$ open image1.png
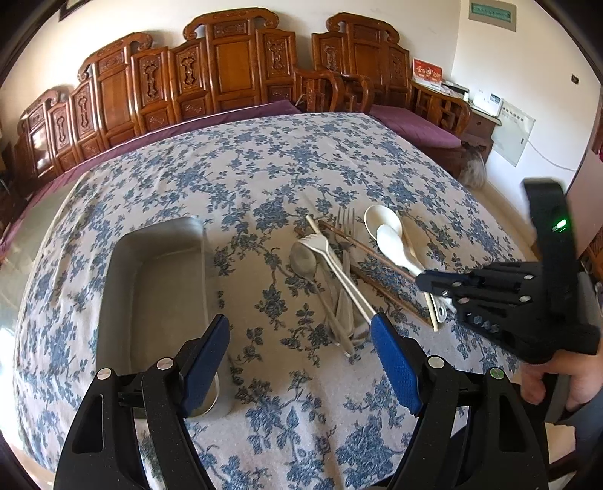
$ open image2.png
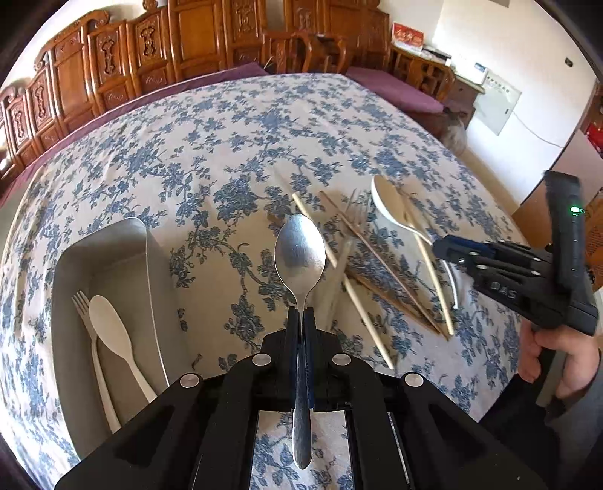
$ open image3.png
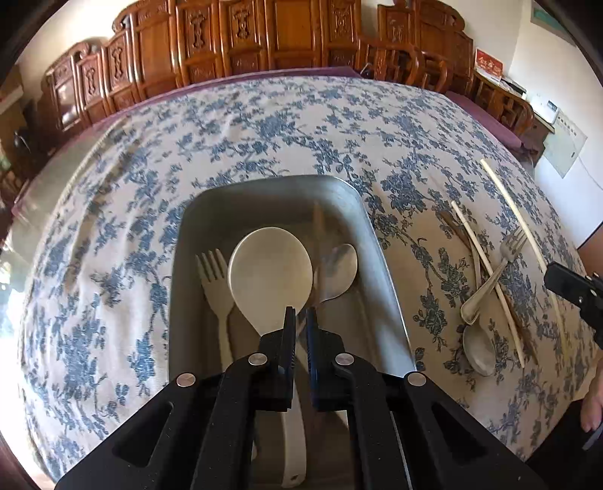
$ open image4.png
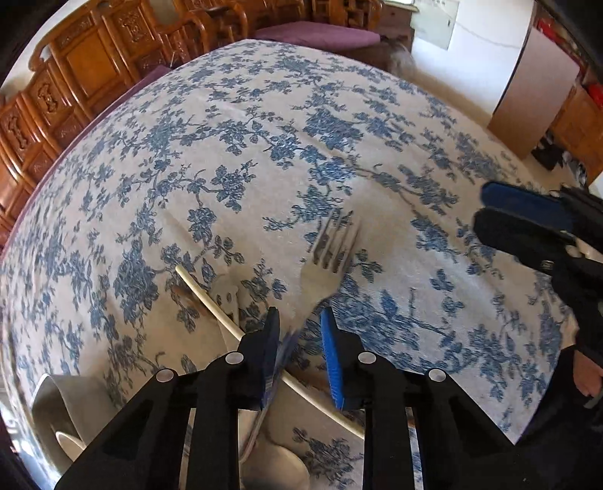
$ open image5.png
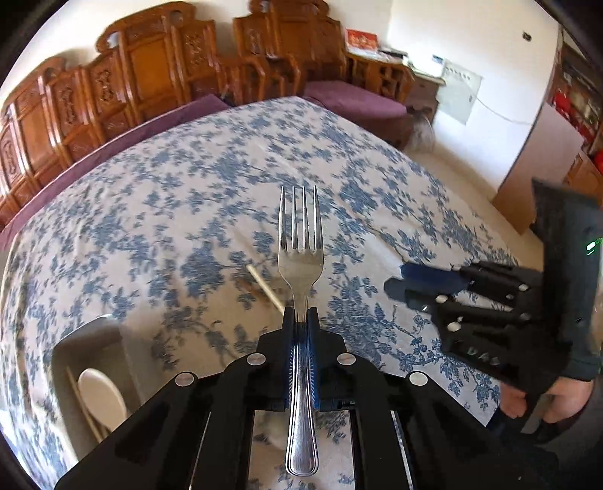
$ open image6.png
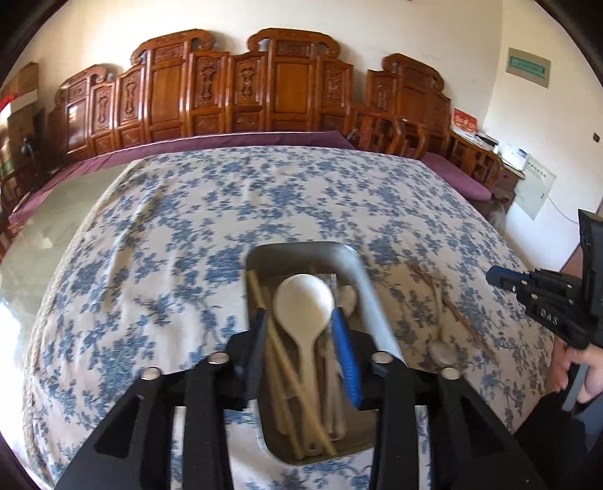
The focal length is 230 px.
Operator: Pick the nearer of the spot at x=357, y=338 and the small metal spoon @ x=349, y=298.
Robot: The spot at x=357, y=338
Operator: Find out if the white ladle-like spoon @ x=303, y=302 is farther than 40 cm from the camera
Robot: No
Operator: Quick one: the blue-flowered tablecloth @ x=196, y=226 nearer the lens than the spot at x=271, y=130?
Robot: Yes
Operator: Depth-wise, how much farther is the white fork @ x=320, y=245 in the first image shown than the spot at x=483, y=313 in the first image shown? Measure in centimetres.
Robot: Approx. 14.1 cm
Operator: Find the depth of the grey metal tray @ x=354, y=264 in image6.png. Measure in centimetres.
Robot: Approx. 25.3 cm
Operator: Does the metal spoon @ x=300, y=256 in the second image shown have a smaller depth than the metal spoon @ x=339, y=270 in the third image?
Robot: Yes
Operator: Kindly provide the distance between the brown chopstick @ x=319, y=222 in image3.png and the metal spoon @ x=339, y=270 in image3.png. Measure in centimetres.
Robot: Approx. 4.6 cm
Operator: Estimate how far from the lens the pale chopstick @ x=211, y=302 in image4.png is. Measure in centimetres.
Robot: Approx. 13.9 cm
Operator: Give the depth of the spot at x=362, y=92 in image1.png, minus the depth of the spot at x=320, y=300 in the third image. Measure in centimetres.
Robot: 57.3 cm
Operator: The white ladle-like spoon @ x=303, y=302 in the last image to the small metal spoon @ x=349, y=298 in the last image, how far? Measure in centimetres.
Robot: Approx. 6.0 cm
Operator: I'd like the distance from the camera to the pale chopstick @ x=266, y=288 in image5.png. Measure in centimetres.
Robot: Approx. 22.4 cm
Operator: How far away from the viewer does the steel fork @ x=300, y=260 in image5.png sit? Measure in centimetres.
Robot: Approx. 14.4 cm
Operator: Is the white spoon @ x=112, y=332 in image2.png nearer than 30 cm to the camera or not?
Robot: Yes
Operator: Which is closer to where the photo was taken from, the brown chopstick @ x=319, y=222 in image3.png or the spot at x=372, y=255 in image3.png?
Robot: The spot at x=372, y=255 in image3.png
